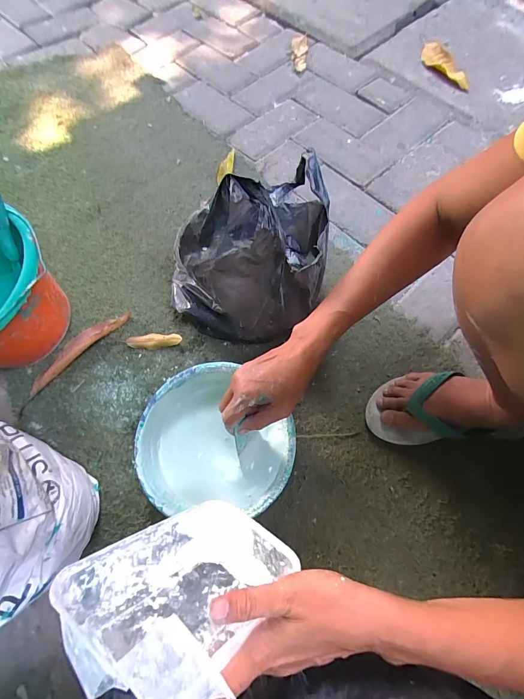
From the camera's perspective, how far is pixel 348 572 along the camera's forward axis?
421mm

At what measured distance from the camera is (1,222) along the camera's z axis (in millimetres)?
437

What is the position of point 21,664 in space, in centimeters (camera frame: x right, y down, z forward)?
(-28.3, 37.1, 39.3)

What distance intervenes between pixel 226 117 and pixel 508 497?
0.920 metres

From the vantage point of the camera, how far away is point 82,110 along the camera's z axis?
771 millimetres

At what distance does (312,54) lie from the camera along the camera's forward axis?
0.850 metres

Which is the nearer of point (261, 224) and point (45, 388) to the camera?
point (261, 224)

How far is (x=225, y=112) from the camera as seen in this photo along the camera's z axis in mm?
787

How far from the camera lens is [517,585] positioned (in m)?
0.429

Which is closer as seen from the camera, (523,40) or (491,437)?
(491,437)

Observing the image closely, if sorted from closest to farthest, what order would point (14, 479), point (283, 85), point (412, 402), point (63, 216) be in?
1. point (14, 479)
2. point (412, 402)
3. point (63, 216)
4. point (283, 85)

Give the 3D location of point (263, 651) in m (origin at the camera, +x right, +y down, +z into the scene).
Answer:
(0.001, 0.208, 0.231)

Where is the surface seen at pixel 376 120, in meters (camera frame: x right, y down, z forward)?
(0.258, -0.516, 0.754)

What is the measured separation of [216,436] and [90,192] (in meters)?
0.555

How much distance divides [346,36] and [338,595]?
3.785 feet

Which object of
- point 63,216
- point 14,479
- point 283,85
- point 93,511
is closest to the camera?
point 14,479

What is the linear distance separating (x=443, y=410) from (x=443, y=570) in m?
0.202

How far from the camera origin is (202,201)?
25.59 inches

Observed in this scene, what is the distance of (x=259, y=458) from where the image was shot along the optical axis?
43.7cm

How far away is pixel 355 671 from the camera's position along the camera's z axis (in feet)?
0.823

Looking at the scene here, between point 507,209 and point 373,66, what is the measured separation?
909 mm

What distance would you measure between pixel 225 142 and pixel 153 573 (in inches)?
30.80

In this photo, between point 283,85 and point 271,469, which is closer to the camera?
point 271,469
